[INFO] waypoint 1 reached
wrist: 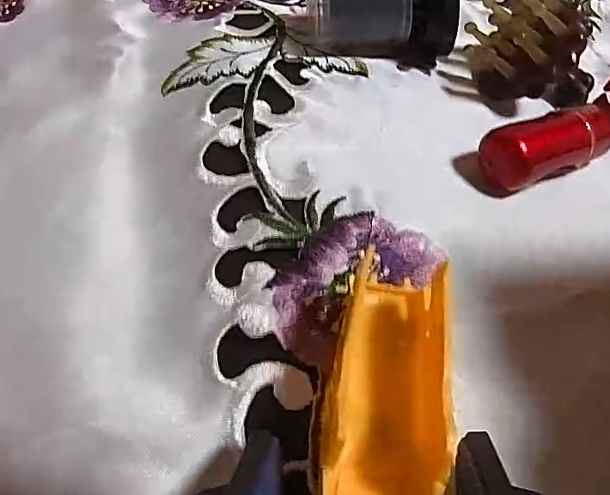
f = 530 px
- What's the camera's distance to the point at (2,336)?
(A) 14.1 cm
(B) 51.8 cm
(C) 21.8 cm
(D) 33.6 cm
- A
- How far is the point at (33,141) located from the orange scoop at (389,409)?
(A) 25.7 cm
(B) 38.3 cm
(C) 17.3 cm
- C
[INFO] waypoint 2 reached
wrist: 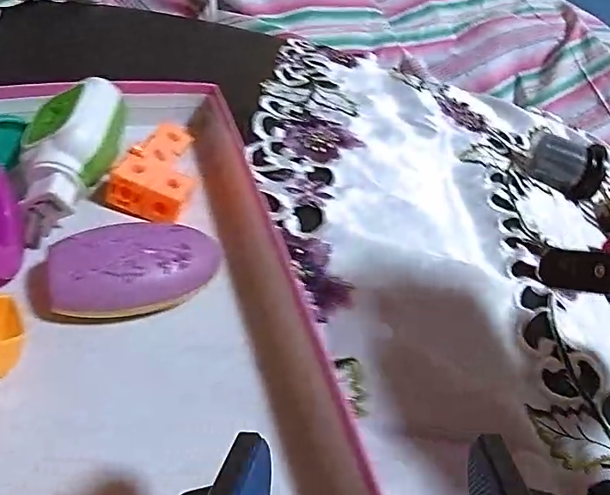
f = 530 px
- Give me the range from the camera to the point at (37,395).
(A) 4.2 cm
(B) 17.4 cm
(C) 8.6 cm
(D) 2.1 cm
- B
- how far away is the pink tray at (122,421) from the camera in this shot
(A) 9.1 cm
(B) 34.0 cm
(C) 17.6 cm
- C
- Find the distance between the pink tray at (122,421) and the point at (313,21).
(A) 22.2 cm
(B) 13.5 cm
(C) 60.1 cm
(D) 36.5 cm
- C
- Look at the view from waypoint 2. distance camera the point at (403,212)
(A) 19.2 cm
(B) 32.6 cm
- B
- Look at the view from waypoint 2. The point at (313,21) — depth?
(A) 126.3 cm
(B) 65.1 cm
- B
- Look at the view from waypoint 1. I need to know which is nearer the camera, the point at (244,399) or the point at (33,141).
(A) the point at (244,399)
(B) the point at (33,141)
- A
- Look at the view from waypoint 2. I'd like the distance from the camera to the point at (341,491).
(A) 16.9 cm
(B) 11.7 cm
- A
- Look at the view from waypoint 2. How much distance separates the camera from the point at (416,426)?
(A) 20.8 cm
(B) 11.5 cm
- A
